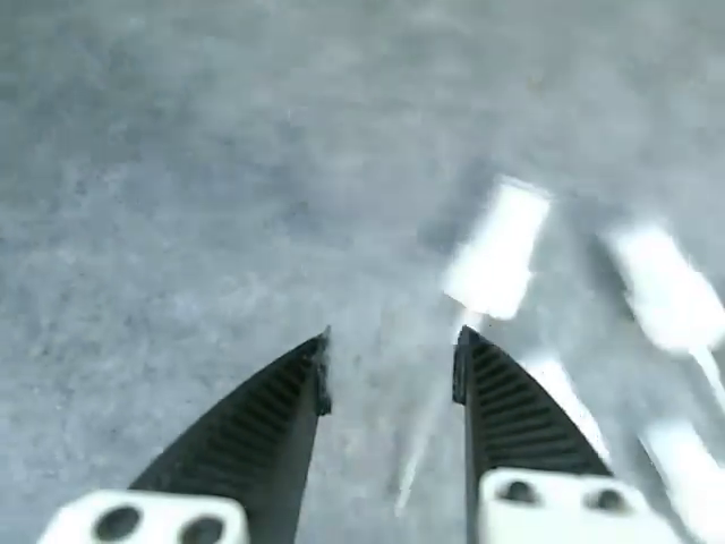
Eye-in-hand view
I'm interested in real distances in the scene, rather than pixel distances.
Tell me the distance between the point at (512, 300) and the point at (595, 517).
Answer:
The distance from the point at (512, 300) to the point at (595, 517) is 0.10 meters.
Tell me the distance between the point at (682, 231) and the point at (491, 455).
Answer:
The distance from the point at (682, 231) to the point at (491, 455) is 0.11 meters.
Tell me the distance between the point at (51, 340) and the point at (587, 130).
Answer:
The distance from the point at (51, 340) to the point at (587, 130) is 0.20 meters.
Which of the point at (595, 517) and the point at (512, 300) is the camera farther from?
Answer:
Comparing the point at (512, 300) and the point at (595, 517), the more distant object is the point at (512, 300).
What is the distance between the camera and the point at (587, 130)?
Answer:
The range from the camera to the point at (587, 130) is 0.15 meters.
Does the camera see the point at (51, 340) from a shorter distance than the point at (682, 231)? Write 1 for yes and 0 for no.
Answer:
0
